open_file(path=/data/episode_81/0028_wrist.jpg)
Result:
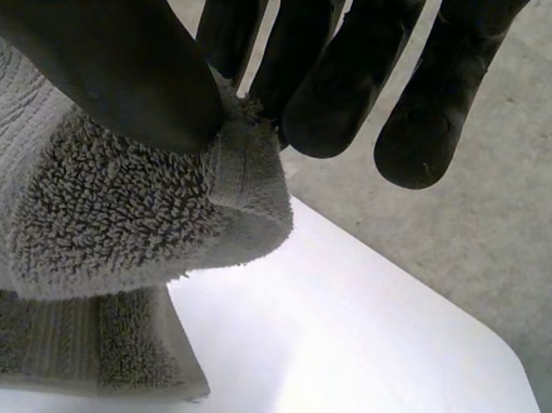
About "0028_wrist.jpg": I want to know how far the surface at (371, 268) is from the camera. Roughly 60.3 centimeters.
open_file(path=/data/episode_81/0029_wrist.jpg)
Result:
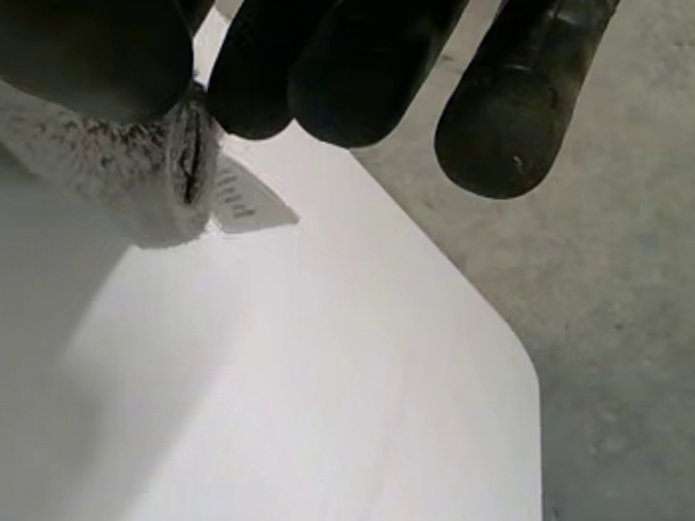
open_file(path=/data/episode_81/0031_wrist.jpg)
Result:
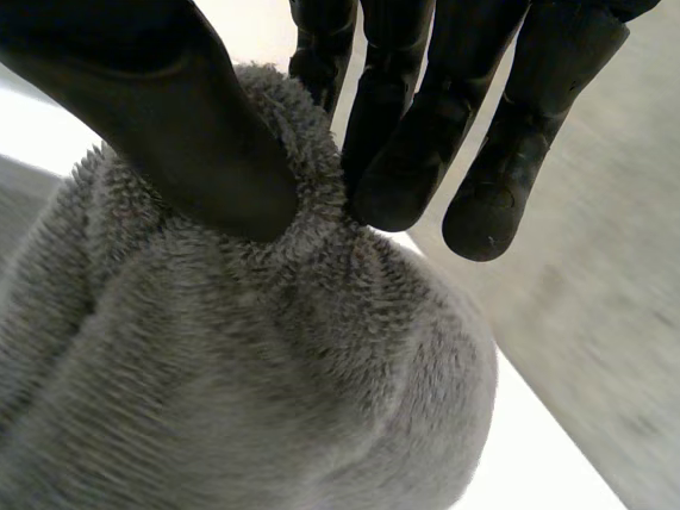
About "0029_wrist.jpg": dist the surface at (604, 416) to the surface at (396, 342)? Roughly 28.8 centimeters.
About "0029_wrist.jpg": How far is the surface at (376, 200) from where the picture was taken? Roughly 62.4 centimeters.
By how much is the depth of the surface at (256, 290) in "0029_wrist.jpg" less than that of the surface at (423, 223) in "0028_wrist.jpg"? 23.2 centimeters.
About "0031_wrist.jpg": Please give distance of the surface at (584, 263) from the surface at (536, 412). Roughly 19.0 centimeters.
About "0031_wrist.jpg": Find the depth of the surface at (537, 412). Roughly 56.2 centimeters.
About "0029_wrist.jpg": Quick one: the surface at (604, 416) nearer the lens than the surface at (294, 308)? Nope.
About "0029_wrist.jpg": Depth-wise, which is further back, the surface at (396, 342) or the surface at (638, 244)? The surface at (638, 244).
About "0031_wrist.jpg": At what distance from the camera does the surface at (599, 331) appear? Roughly 56.0 centimeters.
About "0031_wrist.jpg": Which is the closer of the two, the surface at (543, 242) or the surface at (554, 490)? The surface at (554, 490).
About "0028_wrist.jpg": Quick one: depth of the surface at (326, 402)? Roughly 35.0 centimeters.
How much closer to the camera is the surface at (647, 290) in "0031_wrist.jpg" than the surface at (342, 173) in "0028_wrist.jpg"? 11.5 centimeters.
